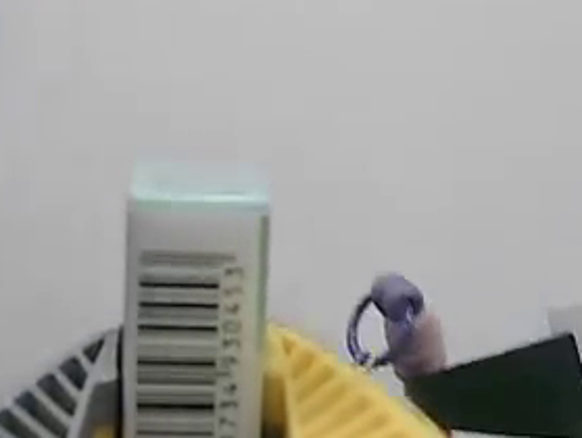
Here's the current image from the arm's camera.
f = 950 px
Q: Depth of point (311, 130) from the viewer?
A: 95.7 centimetres
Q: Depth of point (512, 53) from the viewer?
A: 85.7 centimetres
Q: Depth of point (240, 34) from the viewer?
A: 103.7 centimetres
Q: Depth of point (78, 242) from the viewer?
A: 110.9 centimetres
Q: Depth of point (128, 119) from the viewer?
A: 110.7 centimetres
